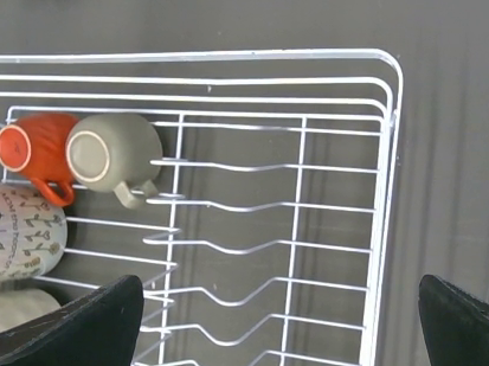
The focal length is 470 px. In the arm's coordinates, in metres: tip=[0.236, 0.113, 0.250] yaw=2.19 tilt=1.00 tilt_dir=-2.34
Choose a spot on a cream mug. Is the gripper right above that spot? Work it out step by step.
Cream mug: pixel (110, 147)
Where the gripper would land: (362, 277)
Offset right in the picture ≈ -0.180 m
Offset up in the picture ≈ 0.097 m
Picture right, in the arm's axes = (cos(yaw), sin(yaw)) = (cos(2.19), sin(2.19)) = (-0.580, 0.814)
Picture up, in the arm's axes = (-sin(yaw), cos(yaw)) = (-0.814, -0.580)
Move = offset right * picture right + offset up * picture up = -0.180 * (-0.580, 0.814) + 0.097 * (-0.814, -0.580) = (0.025, -0.203) m
Goal = tip + move = (0.236, 0.113) + (0.025, -0.203) = (0.261, -0.090) m
Distance to move = sqrt(0.025^2 + (-0.203)^2) = 0.205 m
Lined up (within 0.02 m)? 0.205 >= 0.02, so no
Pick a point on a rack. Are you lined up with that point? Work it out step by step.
Rack: pixel (258, 246)
Where the gripper would land: (362, 277)
Offset right in the picture ≈ -0.087 m
Offset up in the picture ≈ 0.025 m
Picture right, in the arm's axes = (cos(yaw), sin(yaw)) = (cos(2.19), sin(2.19)) = (-0.580, 0.814)
Picture up, in the arm's axes = (-sin(yaw), cos(yaw)) = (-0.814, -0.580)
Move = offset right * picture right + offset up * picture up = -0.087 * (-0.580, 0.814) + 0.025 * (-0.814, -0.580) = (0.030, -0.085) m
Goal = tip + move = (0.236, 0.113) + (0.030, -0.085) = (0.266, 0.028) m
Distance to move = sqrt(0.030^2 + (-0.085)^2) = 0.090 m
Lined up (within 0.02 m)? 0.090 >= 0.02, so no
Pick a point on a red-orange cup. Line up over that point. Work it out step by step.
Red-orange cup: pixel (29, 146)
Where the gripper would land: (362, 277)
Offset right in the picture ≈ -0.256 m
Offset up in the picture ≈ 0.103 m
Picture right, in the arm's axes = (cos(yaw), sin(yaw)) = (cos(2.19), sin(2.19)) = (-0.580, 0.814)
Picture up, in the arm's axes = (-sin(yaw), cos(yaw)) = (-0.814, -0.580)
Move = offset right * picture right + offset up * picture up = -0.256 * (-0.580, 0.814) + 0.103 * (-0.814, -0.580) = (0.065, -0.268) m
Goal = tip + move = (0.236, 0.113) + (0.065, -0.268) = (0.301, -0.155) m
Distance to move = sqrt(0.065^2 + (-0.268)^2) = 0.276 m
Lined up to begin with (within 0.02 m)? 0.276 >= 0.02, so no
